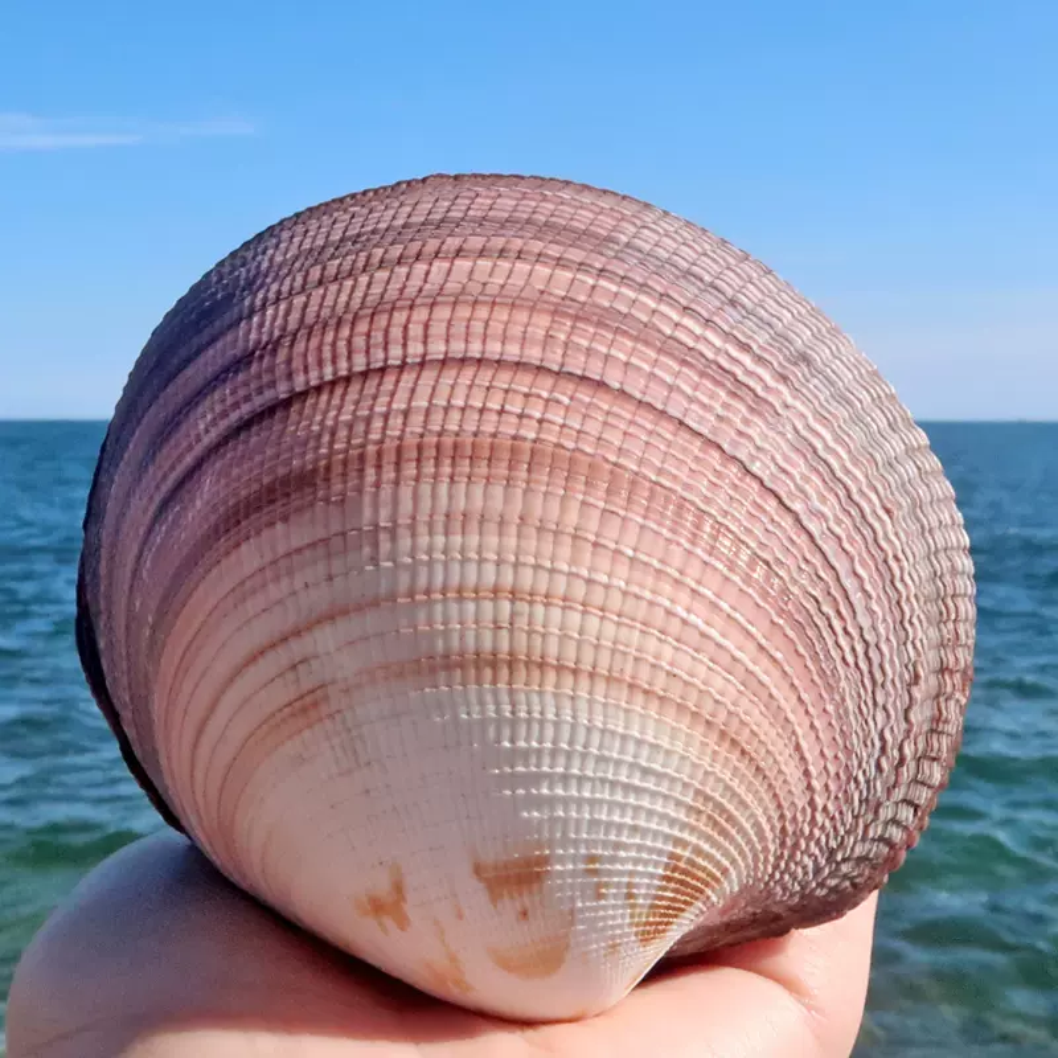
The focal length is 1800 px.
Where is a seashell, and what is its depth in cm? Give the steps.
Pixel: (527, 593)
Endpoints: (117, 421), (950, 765)
Size in the image = sqrt((950 - 117)^2 + (765 - 421)^2) = 901 px
Actual size ≈ 9.2 cm
Depth = focal length * actual size / size in the image = 1800 * 9.2 / 901 = 18.4 cm
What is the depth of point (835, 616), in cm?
18.9
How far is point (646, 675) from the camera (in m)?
0.177
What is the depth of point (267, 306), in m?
0.190
